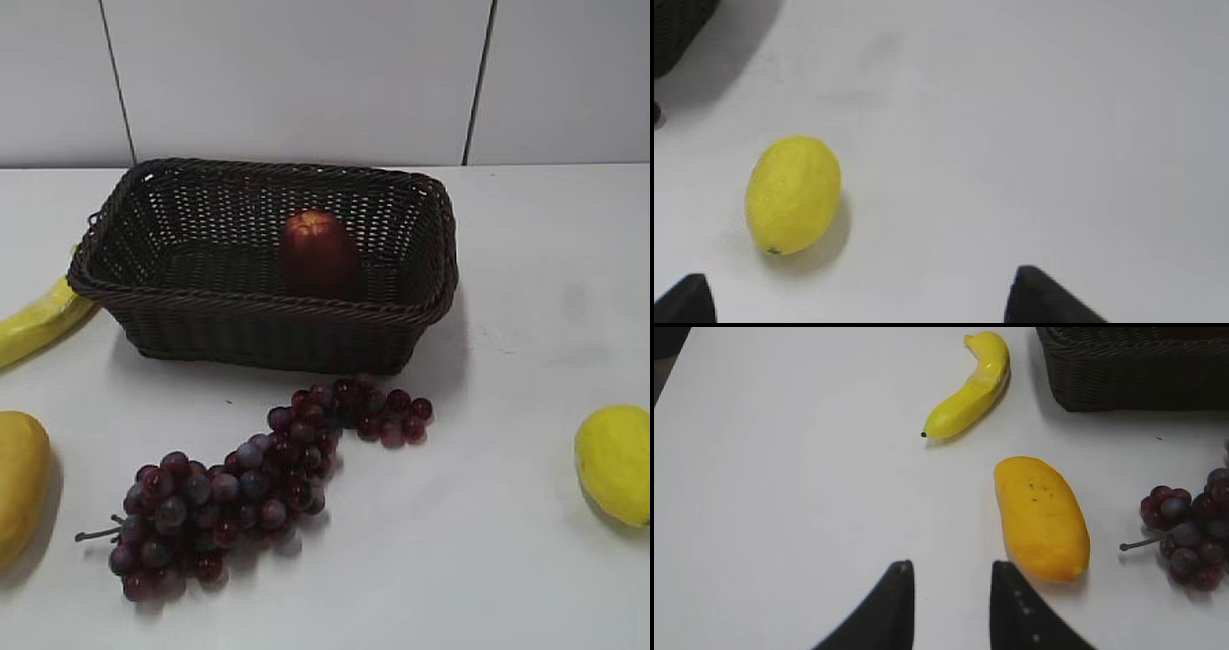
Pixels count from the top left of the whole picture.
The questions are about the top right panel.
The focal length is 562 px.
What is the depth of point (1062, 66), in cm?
48.2
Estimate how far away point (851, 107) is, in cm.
44.6
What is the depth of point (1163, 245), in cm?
38.6
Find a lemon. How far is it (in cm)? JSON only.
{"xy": [795, 195], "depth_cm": 32.6}
